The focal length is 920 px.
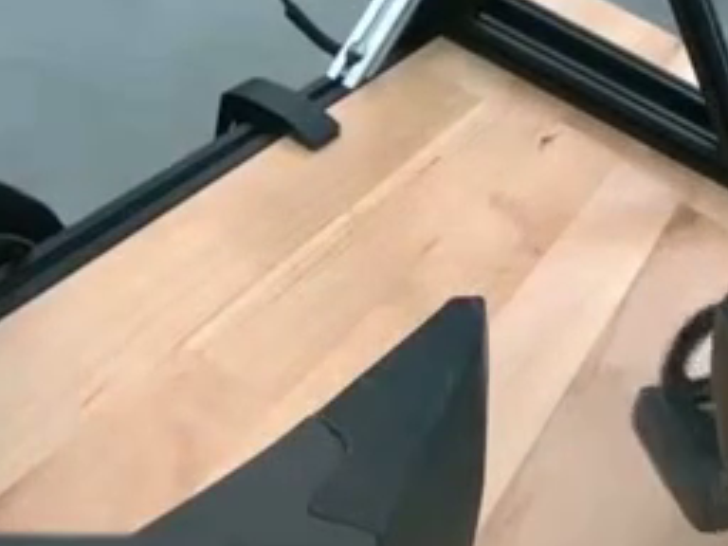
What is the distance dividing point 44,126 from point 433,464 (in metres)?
1.771

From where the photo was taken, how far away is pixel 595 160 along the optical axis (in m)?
0.546

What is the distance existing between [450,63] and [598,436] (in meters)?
0.290

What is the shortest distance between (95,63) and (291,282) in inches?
63.42

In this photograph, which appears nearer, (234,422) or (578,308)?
(234,422)

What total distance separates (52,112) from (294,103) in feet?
4.508

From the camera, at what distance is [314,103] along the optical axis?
1.666ft

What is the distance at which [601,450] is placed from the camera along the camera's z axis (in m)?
0.383

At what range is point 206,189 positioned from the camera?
452mm

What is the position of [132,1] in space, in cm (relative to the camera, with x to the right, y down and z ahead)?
(-49.3, -59.5, 209.9)

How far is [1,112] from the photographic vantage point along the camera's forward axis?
5.679 ft

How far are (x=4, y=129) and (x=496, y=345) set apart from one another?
1476mm

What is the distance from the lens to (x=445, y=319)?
99 mm

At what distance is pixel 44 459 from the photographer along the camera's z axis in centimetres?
33.5

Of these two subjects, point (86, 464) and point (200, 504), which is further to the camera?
point (86, 464)

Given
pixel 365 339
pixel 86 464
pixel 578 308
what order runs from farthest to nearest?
pixel 578 308, pixel 365 339, pixel 86 464

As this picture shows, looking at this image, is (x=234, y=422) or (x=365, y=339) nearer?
(x=234, y=422)

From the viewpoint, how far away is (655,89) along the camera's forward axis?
23.24 inches

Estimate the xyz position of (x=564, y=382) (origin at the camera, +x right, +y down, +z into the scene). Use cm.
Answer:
(9.0, 4.9, 40.6)

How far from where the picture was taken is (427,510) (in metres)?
0.073

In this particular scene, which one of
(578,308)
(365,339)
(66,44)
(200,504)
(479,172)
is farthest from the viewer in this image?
(66,44)

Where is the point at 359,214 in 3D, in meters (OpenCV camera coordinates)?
(0.000, -0.029, 0.463)

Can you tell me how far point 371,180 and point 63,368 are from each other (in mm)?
184
